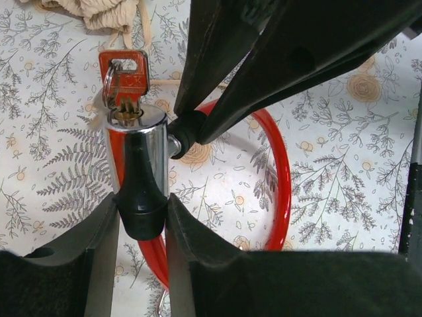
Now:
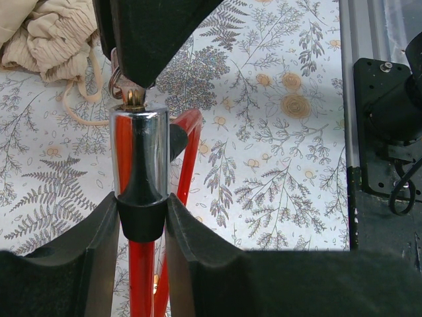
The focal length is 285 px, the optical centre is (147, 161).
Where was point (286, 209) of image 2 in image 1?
[335, 200]
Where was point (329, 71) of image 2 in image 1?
[411, 49]
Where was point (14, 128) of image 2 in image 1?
[51, 78]
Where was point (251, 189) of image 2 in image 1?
[300, 174]
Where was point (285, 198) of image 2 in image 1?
[336, 189]
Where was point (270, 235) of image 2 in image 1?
[314, 225]
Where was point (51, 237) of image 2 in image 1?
[84, 198]
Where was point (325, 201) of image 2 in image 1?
[380, 197]
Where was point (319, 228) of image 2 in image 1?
[368, 225]
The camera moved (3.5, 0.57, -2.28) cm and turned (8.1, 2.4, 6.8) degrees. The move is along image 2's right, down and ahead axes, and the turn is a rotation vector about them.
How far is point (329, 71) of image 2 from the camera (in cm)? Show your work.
In image 1: (411, 49)
Lens distortion: small
Corrected for the turn = (411, 49) rotated by (-8.1, -2.4, -6.8) degrees = (366, 70)
Disparity in x = 366 - 329 = 37 px
Pixels from centre = 366 - 147 = 219 px
Depth = (focal length * move right - pixels from centre * move ahead) / disparity = (285 * 3.5 - 219 * (-2.28)) / 37 = (997.5 - (-499.32)) / 37 = 1496.82 / 37 = 40.5 cm
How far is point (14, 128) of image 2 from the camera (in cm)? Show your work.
In image 1: (51, 78)
Lens distortion: small
Corrected for the turn = (51, 78) rotated by (-8.1, -2.4, -6.8) degrees = (34, 132)
Disparity in x = 34 - 14 = 20 px
Pixels from centre = 34 - 147 = -113 px
Depth = (focal length * move right - pixels from centre * move ahead) / disparity = (285 * 3.5 - (-113) * (-2.28)) / 20 = (997.5 - 257.64) / 20 = 739.86 / 20 = 37.0 cm
